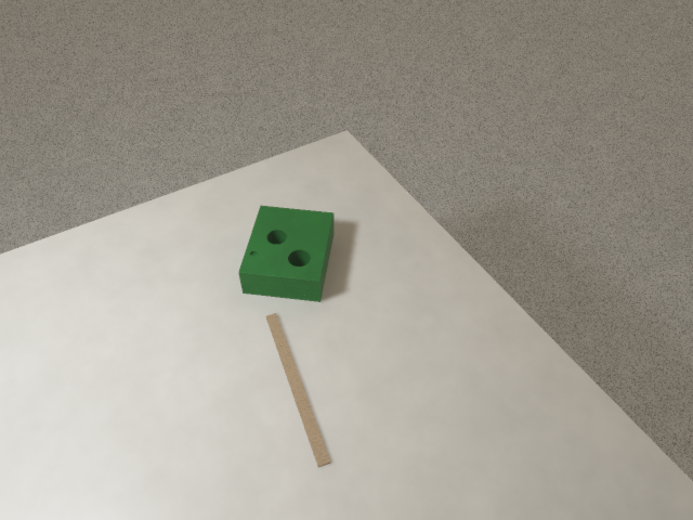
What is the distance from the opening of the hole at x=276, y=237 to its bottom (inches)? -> ~1.2 inches
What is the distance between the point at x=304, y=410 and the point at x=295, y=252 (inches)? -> ~9.2 inches
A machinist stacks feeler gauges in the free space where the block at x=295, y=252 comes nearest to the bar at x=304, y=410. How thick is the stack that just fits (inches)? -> ~1.2 inches
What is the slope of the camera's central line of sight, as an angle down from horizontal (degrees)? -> ~49°
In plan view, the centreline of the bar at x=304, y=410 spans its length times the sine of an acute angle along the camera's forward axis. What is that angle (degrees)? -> ~69°
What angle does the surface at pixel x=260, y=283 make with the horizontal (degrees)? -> ~90°
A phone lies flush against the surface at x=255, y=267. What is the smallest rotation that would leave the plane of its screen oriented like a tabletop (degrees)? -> ~0°
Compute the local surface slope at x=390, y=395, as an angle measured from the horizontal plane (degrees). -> ~0°
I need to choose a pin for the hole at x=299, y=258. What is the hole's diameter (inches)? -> ~1.3 inches
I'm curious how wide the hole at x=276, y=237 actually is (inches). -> ~1.2 inches
